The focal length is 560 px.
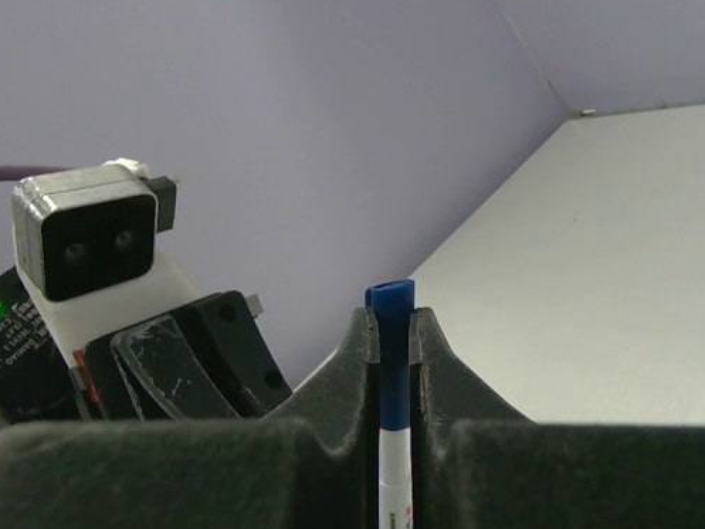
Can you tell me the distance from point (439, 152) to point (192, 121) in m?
0.37

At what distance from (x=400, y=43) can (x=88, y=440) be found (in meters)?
0.86

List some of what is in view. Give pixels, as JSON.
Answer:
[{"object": "white barrel", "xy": [393, 508]}]

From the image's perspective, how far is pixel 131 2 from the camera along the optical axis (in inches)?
28.03

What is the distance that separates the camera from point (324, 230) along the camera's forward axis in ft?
2.73

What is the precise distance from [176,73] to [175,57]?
0.02 meters

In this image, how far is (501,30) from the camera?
2.853ft

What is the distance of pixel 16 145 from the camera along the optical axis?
0.70m

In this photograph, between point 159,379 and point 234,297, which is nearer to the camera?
point 159,379

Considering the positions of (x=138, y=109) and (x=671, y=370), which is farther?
(x=138, y=109)

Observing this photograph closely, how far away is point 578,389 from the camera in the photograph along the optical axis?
44.7cm

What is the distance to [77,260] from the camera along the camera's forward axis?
207 mm

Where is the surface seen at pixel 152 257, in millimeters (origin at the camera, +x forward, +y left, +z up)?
(231, 80, 3)

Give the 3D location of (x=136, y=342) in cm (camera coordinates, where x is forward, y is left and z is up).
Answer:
(20.4, 7.6, -2.8)

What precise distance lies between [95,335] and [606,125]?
0.77m

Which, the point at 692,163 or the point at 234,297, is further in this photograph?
the point at 692,163

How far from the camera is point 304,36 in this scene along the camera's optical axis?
0.78 meters

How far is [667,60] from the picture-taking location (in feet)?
2.25
